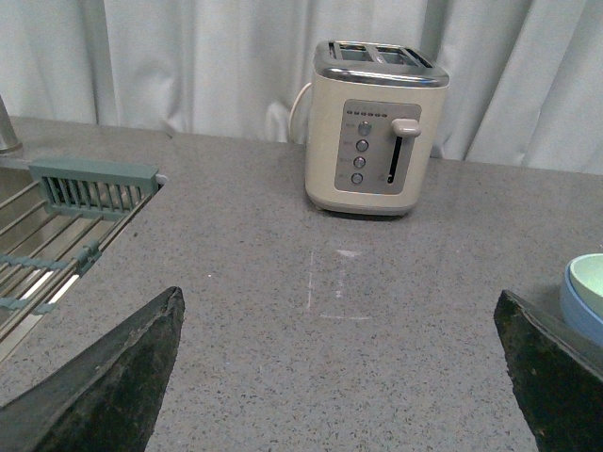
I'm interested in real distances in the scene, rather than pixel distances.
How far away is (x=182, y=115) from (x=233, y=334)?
21.30 inches

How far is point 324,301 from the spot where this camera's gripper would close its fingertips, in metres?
0.273

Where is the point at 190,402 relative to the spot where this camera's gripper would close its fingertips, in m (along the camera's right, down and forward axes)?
(-0.091, 0.106, 0.171)

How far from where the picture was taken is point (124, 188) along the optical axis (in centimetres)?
59.6

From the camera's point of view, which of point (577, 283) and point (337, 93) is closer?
point (577, 283)

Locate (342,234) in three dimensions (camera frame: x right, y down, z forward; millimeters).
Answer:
(52, 3, 472)

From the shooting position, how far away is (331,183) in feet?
1.524

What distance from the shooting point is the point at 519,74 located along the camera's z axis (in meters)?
0.591

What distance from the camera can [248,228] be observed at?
0.471 metres

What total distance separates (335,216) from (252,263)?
0.149 meters

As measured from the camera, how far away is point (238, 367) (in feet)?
0.983

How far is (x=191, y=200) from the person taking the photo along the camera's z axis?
1.724 feet

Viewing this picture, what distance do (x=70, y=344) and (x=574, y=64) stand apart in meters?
0.766

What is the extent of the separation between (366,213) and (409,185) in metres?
0.063

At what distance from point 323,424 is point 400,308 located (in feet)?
0.478

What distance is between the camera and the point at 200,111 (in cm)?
70.8

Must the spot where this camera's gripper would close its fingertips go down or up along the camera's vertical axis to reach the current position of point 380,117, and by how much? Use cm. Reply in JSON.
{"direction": "up", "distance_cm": 14.4}

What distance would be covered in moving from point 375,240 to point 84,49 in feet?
2.063

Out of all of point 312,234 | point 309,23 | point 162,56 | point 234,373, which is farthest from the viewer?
point 162,56

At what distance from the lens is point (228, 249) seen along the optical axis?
1.419 ft

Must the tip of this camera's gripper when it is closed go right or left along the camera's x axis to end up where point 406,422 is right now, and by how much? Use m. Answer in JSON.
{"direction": "right", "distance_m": 0.066}

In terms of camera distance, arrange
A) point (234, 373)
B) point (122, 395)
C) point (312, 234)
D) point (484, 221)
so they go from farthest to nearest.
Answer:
point (484, 221) > point (312, 234) > point (234, 373) > point (122, 395)

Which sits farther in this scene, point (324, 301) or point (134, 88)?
point (134, 88)

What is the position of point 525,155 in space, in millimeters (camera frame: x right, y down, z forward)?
(407, -137, 677)

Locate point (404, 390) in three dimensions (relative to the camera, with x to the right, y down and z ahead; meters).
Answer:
(0.081, 0.124, 0.291)

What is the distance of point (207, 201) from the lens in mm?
525
